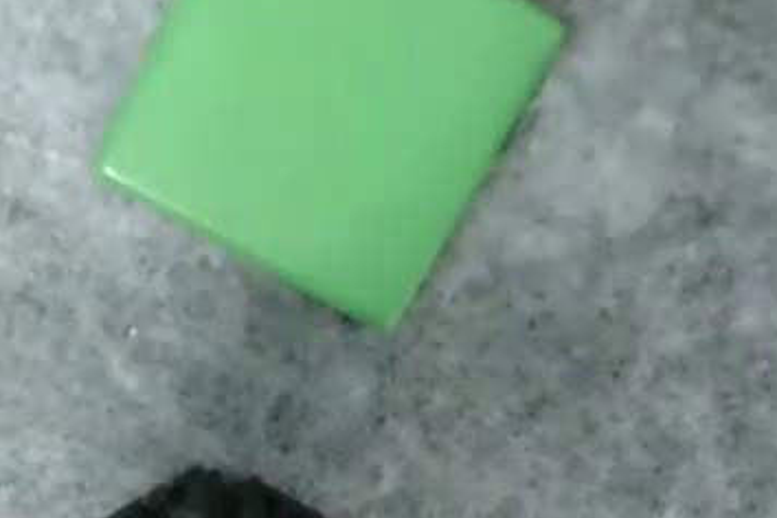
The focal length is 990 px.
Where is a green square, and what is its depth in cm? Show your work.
Location: (334, 80)
Opposite edges: (168, 2), (481, 180)
Apparent size = sqrt((481 - 168)^2 + (180 - 2)^2) = 360 px
Physical size: about 3.5 cm
Depth = focal length * physical size / apparent size = 990 * 3.5 / 360 = 9.6 cm
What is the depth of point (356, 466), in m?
0.116
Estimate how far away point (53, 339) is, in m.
0.111
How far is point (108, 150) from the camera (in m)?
0.098
